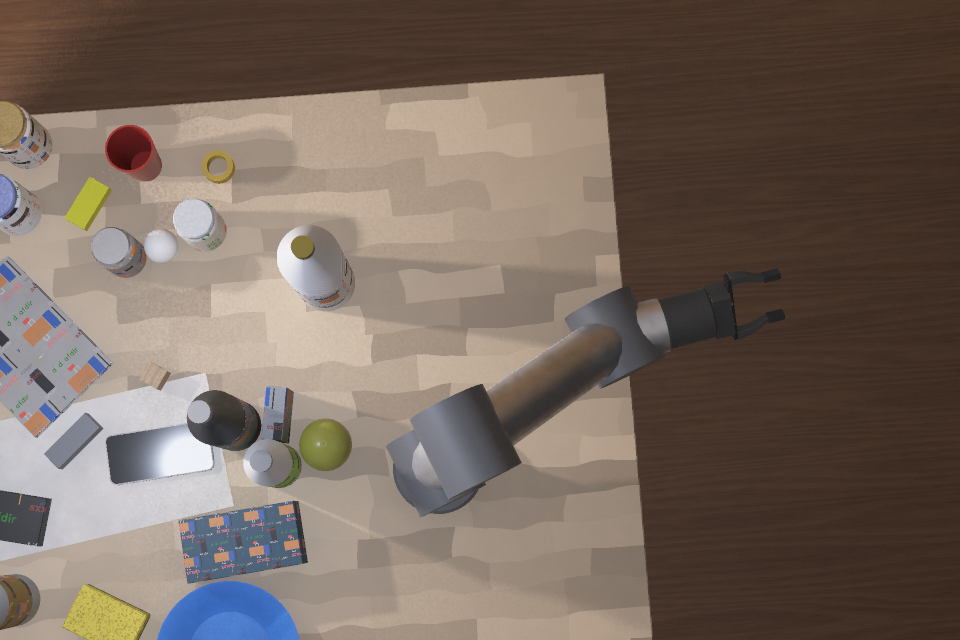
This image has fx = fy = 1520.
Operator: Measure the jar at (118, 252) to the block at (155, 376), straight line. No need to be exact. Tell me briefly.
Robot: approx 19 centimetres
Operator: From where this photo was taken, how far away is the spot at pixel (130, 474)? No need to be exact. Tell me briefly.
Robot: About 227 centimetres from the camera.
Operator: Report the depth value at the block at (155, 376). No need to be exact. Tell me briefly.
Robot: Depth: 226 centimetres.
Operator: What distance is the spot at pixel (664, 315) from the camera at? No need to be exact. Tell me briefly.
Robot: Roughly 211 centimetres.
Operator: Depth to the box at (277, 414), please. No need to be exact. Tell me briefly.
Robot: 220 centimetres, roughly.
Operator: If I'm looking through this camera, how far away is the spot at pixel (29, 595)? No need to be exact. Tell me briefly.
Robot: About 220 centimetres.
Operator: Tell me the distance from the viewpoint to the jar at (118, 252). No need to be exact. Tell me briefly.
Robot: That's 221 centimetres.
Operator: Find the distance between the spot at pixel (204, 171) and the camera. No need to be exact. Tell me briefly.
Robot: It's about 231 centimetres away.
